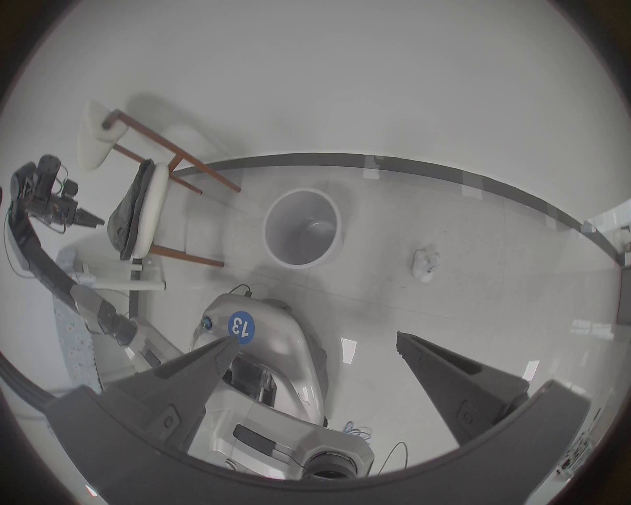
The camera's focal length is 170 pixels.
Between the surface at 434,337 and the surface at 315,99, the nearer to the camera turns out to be the surface at 315,99.
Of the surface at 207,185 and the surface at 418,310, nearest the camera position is the surface at 418,310.
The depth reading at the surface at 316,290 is 62.0 centimetres.
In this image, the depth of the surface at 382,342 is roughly 53.9 centimetres.
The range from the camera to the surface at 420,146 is 43.5 centimetres.
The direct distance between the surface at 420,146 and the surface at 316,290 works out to 61.2 centimetres.
